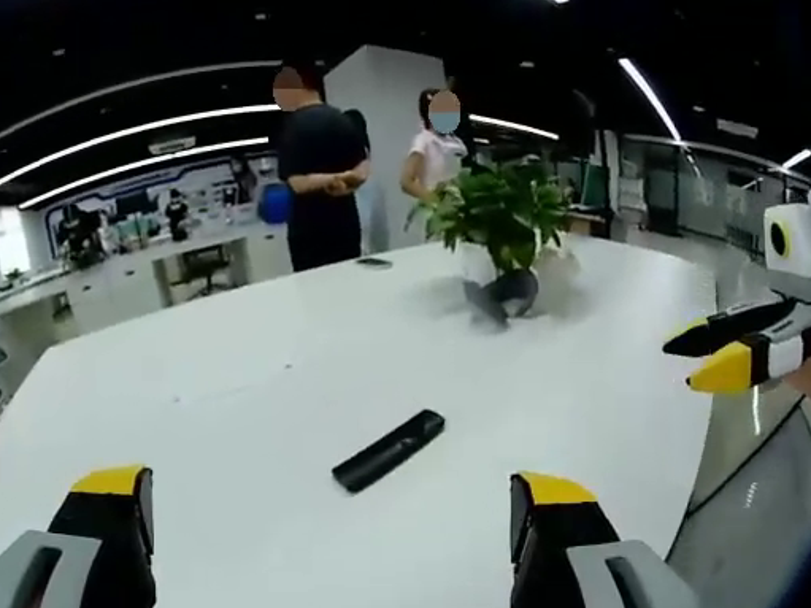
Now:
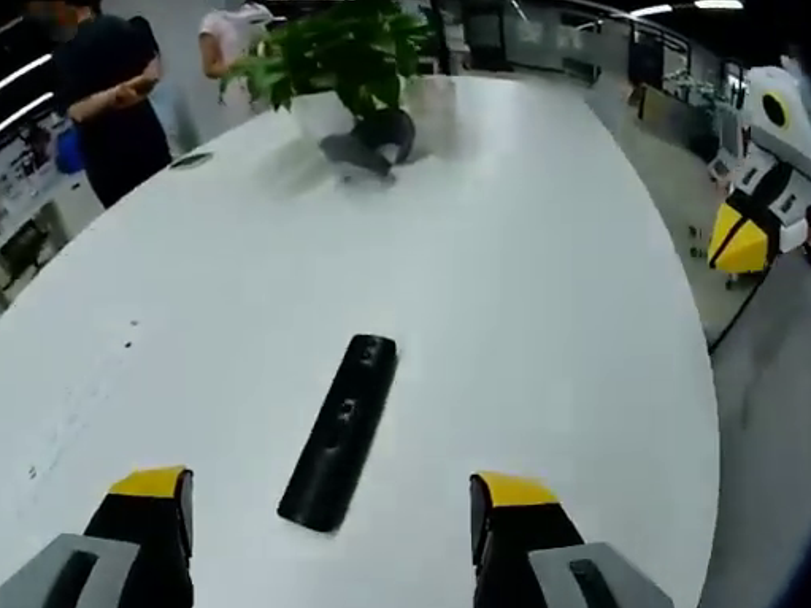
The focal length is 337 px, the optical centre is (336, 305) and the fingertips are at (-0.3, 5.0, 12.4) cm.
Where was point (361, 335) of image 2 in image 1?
[428, 411]
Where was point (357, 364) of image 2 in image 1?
[421, 423]
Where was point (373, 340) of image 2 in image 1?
[435, 416]
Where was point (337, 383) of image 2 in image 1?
[402, 428]
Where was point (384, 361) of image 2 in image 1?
[434, 430]
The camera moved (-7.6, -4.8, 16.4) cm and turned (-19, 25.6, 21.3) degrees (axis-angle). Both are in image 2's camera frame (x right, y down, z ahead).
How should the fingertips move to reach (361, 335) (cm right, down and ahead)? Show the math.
In image 1: (428, 411)
Lens distortion: too large to triangulate
Depth by eye ~ 26.5 cm
Right of the camera = (x - centre x) * depth / focal length = (361 - 336) * 26.5 / 337 = 2.0 cm
Down from the camera = (y - centre y) * depth / focal length = (335 - 305) * 26.5 / 337 = 2.4 cm
Offset = (right, down, depth) - fingertips = (2.0, 2.4, 26.5) - (-0.3, 5.0, 12.4) = (2.3, -2.6, 14.1) cm
Would closing now pinch that exact spot? no
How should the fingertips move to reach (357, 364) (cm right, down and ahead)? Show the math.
In image 1: (421, 423)
Lens distortion: too large to triangulate
Depth by eye ~ 24.8 cm
Right of the camera = (x - centre x) * depth / focal length = (357 - 336) * 24.8 / 337 = 1.5 cm
Down from the camera = (y - centre y) * depth / focal length = (364 - 305) * 24.8 / 337 = 4.3 cm
Offset = (right, down, depth) - fingertips = (1.5, 4.3, 24.8) - (-0.3, 5.0, 12.4) = (1.8, -0.7, 12.4) cm
Would closing now pinch that exact spot? no
